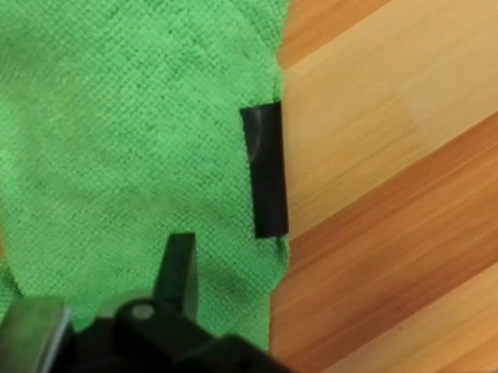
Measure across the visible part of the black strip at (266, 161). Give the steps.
Real size ≈ 5.0 cm
Endpoints: (260, 105), (275, 237)
Apparent size = √((275 − 260)² + (237 − 105)²) = 133 px
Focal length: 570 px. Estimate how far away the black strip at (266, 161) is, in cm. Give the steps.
Distance from the camera = focal length × real size ÷ apparent size = 570 × 5.0 ÷ 133 = 21.4 cm
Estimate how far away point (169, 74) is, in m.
0.19
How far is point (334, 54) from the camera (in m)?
0.21
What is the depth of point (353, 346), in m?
0.25
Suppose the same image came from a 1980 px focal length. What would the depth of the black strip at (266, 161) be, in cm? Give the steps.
Distance from the camera = focal length × real size ÷ apparent size = 1980 × 5.0 ÷ 133 = 74.4 cm
